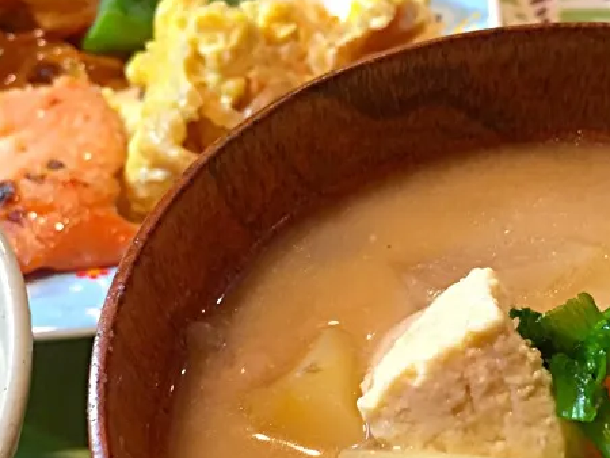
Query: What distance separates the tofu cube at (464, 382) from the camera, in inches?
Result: Roughly 8.4 in from the viewpoint.
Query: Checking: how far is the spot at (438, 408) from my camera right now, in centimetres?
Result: Approximately 21.6 cm.
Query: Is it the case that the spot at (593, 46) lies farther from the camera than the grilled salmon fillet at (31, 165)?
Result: no
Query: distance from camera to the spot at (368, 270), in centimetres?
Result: About 25.4 cm.
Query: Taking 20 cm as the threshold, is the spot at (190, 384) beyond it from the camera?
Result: yes
